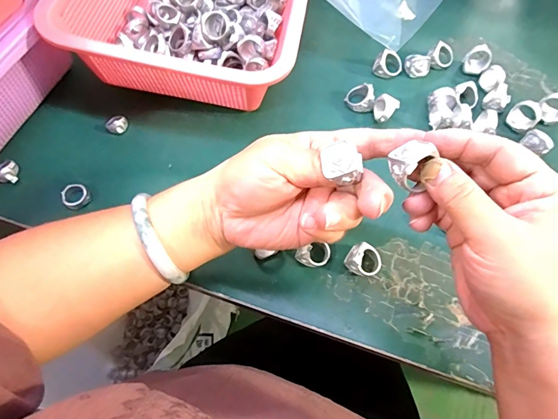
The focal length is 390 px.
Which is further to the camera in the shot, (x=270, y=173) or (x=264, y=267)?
(x=264, y=267)

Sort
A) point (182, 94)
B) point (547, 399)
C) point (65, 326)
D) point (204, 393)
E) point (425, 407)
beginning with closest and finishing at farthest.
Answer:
point (547, 399) < point (65, 326) < point (204, 393) < point (182, 94) < point (425, 407)

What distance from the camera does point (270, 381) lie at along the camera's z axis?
1.251ft

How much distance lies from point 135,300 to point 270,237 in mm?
104

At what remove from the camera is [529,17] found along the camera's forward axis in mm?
459

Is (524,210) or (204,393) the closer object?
(524,210)

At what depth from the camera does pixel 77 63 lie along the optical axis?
41.9 centimetres

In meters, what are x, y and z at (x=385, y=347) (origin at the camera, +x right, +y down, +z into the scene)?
(0.083, 0.107, 0.299)

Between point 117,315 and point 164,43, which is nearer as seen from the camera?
point 117,315

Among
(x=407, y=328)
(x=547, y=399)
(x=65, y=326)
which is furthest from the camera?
(x=407, y=328)

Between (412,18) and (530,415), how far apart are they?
0.373m

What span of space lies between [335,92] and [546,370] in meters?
0.311

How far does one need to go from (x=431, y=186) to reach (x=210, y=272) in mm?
188

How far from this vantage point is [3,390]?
0.222m

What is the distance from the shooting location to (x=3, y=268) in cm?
23.6

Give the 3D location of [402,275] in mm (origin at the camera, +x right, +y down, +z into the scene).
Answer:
(103, 55, 321)

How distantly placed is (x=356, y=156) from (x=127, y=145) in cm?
25.8

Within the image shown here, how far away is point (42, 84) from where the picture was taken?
1.259ft

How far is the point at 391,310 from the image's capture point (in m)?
0.310

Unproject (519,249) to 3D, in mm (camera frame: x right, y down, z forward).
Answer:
(115, 19, 184)

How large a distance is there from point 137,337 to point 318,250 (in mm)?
744

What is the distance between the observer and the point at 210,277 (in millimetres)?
318

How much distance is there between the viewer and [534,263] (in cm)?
18.4
